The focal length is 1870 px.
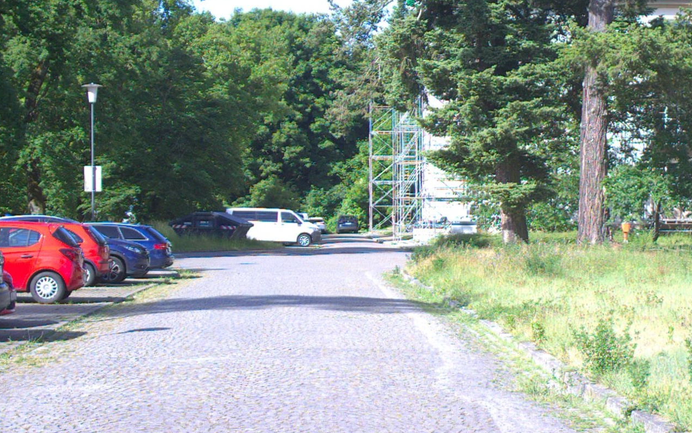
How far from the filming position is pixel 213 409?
14759 mm

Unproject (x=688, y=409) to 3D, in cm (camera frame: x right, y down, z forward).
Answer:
(249, 139, 1353)

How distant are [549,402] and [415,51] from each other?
40816mm

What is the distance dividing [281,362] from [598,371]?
141 inches

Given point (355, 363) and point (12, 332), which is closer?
point (355, 363)

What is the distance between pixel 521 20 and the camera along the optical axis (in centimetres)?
5662

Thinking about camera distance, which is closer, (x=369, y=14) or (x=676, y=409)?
(x=676, y=409)

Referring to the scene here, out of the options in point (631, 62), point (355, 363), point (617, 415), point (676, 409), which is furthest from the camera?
point (631, 62)

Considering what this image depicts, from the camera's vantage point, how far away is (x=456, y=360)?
2033cm

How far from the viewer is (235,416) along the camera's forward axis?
14234mm

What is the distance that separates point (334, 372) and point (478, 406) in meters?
2.99

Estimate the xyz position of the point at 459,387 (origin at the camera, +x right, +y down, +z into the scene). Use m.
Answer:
(1.05, 1.56, 17.22)

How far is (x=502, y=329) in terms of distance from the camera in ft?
84.8

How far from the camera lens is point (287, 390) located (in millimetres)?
16404

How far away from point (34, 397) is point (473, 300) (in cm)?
1686

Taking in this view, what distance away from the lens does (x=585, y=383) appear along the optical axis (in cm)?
1674

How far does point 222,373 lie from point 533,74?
38168 mm

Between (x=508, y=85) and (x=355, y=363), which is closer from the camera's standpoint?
(x=355, y=363)

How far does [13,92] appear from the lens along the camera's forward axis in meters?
63.9

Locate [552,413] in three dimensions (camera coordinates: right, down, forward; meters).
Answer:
(1.68, 1.59, 15.13)

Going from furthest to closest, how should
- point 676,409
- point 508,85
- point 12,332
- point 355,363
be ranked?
point 508,85
point 12,332
point 355,363
point 676,409

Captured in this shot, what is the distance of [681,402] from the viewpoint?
14.0m

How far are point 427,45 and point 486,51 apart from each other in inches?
90.0
